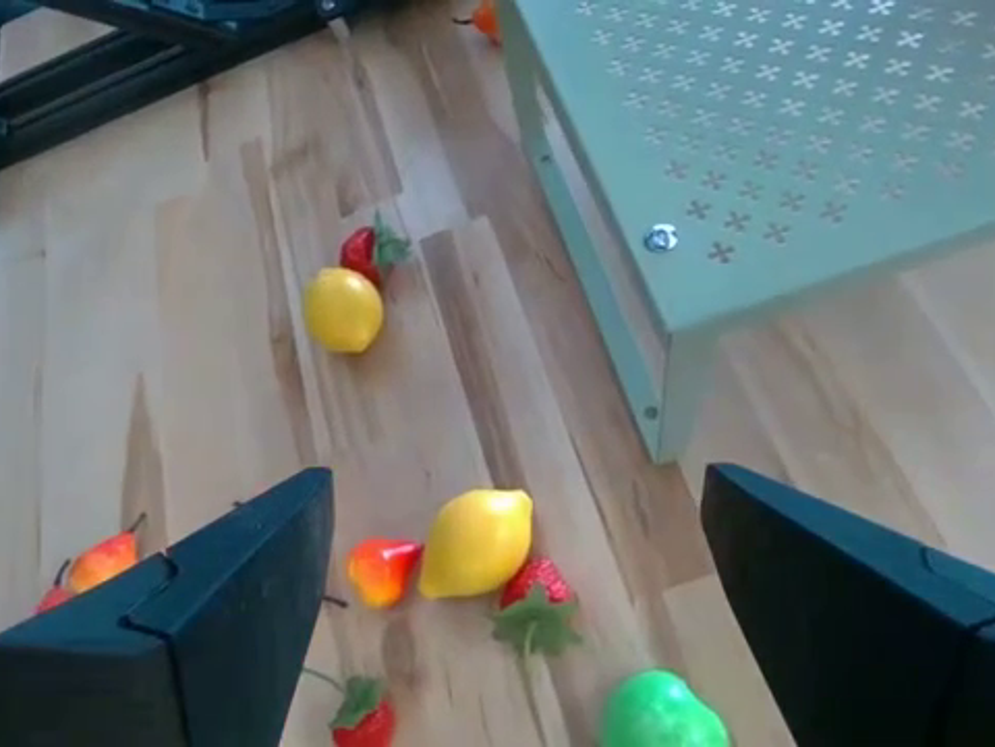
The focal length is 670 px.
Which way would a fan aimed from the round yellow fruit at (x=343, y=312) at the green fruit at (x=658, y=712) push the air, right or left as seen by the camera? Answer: Right.
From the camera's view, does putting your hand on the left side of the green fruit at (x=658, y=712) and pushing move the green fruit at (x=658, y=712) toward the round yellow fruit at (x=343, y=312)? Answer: No.
